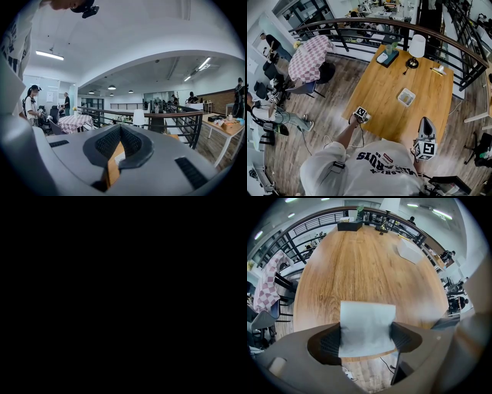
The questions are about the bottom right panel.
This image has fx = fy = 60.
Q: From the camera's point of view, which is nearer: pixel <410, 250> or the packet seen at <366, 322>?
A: packet seen at <366, 322>
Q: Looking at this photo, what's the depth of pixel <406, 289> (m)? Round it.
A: 0.18
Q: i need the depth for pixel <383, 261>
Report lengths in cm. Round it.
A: 21
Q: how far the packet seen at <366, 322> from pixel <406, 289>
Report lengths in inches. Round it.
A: 7
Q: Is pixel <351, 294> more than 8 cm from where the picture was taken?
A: yep
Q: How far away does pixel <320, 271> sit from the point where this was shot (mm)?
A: 152
